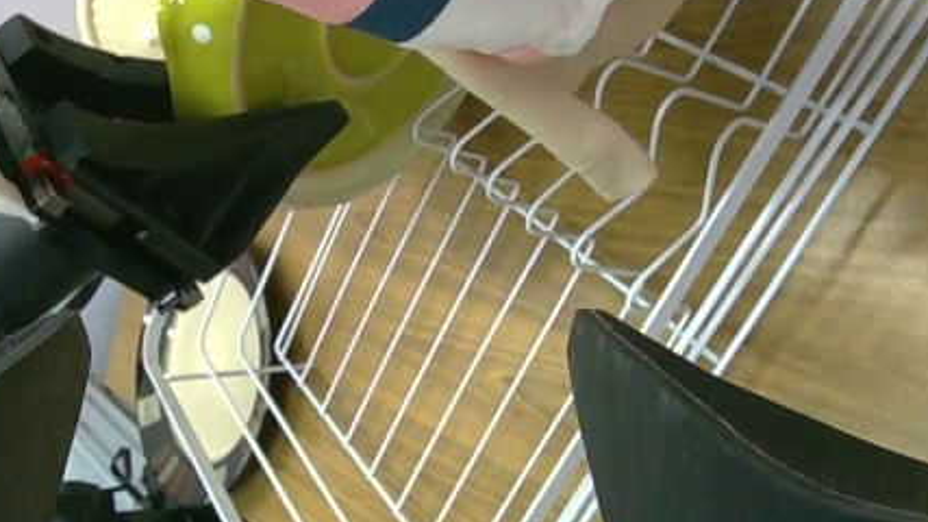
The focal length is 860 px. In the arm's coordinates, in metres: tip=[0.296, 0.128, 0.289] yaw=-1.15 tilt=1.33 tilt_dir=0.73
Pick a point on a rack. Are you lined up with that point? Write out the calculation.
Rack: at (427, 464)
Spot straight below the gripper: (916, 404)
Gap right in the picture ~ -0.263 m
Gap up in the picture ~ -0.013 m
Picture right, in the arm's axes = (cos(yaw), sin(yaw)) = (cos(-1.15), sin(-1.15)) = (0.408, -0.913)
Picture up, in the arm's axes = (-sin(yaw), cos(yaw)) = (0.913, 0.408)
Move = gap right * picture right + gap up * picture up = -0.263 * (0.408, -0.913) + (-0.013) * (0.913, 0.408) = (-0.119, 0.235) m
New position = tip + move = (0.296, 0.128) + (-0.119, 0.235) = (0.177, 0.363) m
Length of the move = sqrt((-0.119)**2 + 0.235**2) = 0.263 m
Lined up (within 0.02 m)? 0.263 >= 0.02, so no
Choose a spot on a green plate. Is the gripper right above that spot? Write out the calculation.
Green plate: at (237, 51)
Spot straight below the gripper: (916, 404)
Gap right in the picture ~ -0.111 m
Gap up in the picture ~ 0.117 m
Picture right, in the arm's axes = (cos(yaw), sin(yaw)) = (cos(-1.15), sin(-1.15)) = (0.408, -0.913)
Picture up, in the arm's axes = (-sin(yaw), cos(yaw)) = (0.913, 0.408)
Move = gap right * picture right + gap up * picture up = -0.111 * (0.408, -0.913) + 0.117 * (0.913, 0.408) = (0.062, 0.149) m
New position = tip + move = (0.296, 0.128) + (0.062, 0.149) = (0.358, 0.277) m
Length of the move = sqrt(0.062**2 + 0.149**2) = 0.161 m
Lined up (within 0.02 m)? 0.161 >= 0.02, so no
